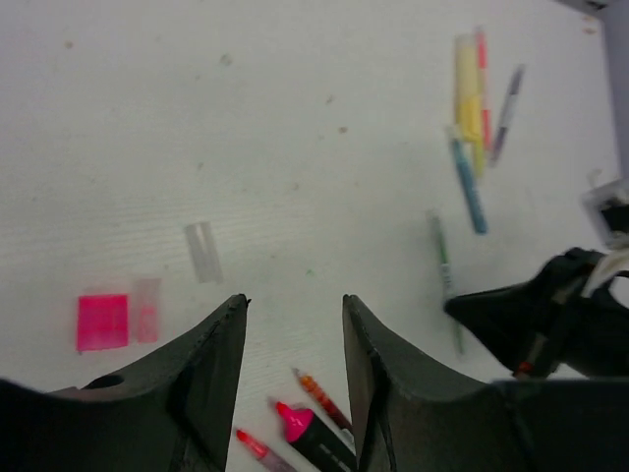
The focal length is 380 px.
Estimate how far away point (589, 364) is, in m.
0.255
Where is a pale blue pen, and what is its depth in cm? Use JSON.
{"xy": [466, 177], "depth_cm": 39.8}
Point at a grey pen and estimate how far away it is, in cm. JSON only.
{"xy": [516, 79], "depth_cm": 46.9}
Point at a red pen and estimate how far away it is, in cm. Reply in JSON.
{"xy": [262, 452], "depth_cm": 26.3}
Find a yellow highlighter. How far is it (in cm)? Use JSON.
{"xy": [468, 76], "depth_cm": 41.8}
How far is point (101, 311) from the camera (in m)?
0.217
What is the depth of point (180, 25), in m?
0.262
